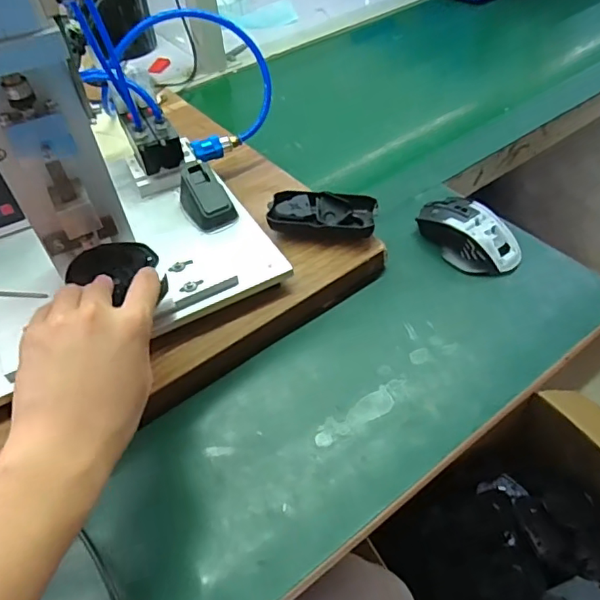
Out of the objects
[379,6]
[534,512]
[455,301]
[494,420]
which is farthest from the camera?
[379,6]

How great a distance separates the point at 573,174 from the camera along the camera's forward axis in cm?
99.5

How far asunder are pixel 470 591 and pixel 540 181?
0.768 meters

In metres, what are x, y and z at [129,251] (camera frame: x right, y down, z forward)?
(-0.145, -0.041, 0.445)

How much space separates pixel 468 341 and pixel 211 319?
0.235 m

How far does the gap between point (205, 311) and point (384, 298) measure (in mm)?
175

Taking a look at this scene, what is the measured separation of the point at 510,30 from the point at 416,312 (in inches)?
32.85

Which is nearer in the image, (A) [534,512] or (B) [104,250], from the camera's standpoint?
(B) [104,250]

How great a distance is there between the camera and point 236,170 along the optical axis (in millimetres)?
645

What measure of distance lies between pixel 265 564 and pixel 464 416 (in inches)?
7.74

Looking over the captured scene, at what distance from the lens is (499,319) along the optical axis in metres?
0.501

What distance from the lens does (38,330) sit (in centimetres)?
31.2

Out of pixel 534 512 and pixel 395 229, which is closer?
pixel 395 229

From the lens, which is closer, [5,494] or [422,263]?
[5,494]

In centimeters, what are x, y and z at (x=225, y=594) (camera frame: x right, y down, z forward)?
(-5.1, 20.2, 36.1)

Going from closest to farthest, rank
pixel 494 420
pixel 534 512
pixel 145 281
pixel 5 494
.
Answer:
pixel 5 494
pixel 145 281
pixel 494 420
pixel 534 512

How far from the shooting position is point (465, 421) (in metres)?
0.435

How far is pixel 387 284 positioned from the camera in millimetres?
534

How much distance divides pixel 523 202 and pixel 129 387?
102.5 centimetres

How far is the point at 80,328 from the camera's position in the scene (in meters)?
0.310

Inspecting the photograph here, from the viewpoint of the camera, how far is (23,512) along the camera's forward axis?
0.856 feet

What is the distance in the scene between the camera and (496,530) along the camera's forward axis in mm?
741

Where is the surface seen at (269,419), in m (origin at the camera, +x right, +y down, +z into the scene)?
(-0.025, 0.100, 0.441)
